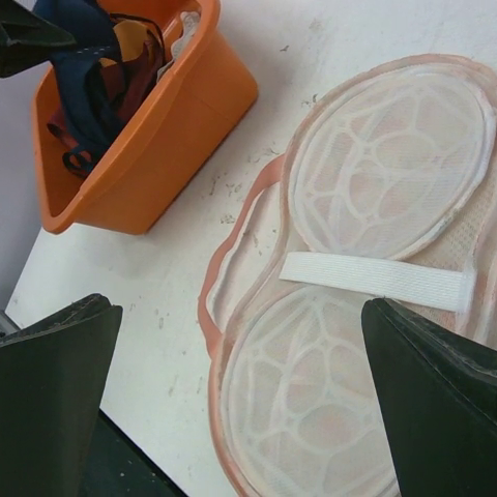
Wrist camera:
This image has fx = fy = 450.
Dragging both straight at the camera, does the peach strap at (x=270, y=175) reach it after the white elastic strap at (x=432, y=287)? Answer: yes
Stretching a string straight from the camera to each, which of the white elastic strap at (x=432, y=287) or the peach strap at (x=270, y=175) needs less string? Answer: the white elastic strap
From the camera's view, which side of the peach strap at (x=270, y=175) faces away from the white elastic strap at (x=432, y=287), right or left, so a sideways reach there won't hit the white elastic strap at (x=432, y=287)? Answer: left
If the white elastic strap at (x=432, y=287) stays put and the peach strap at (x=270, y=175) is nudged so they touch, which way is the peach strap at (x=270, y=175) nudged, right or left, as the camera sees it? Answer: right
